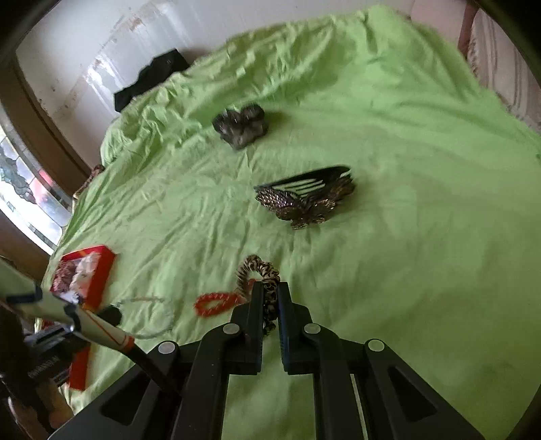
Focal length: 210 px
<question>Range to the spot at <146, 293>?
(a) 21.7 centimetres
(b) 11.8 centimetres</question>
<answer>a</answer>
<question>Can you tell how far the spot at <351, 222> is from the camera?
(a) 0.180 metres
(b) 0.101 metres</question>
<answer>a</answer>
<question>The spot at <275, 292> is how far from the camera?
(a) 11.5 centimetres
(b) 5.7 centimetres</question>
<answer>a</answer>
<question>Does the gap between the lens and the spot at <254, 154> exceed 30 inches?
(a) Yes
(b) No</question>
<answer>b</answer>
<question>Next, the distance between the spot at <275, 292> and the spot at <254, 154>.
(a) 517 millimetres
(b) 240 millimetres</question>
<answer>b</answer>
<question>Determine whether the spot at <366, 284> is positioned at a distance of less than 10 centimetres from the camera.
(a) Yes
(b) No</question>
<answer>b</answer>
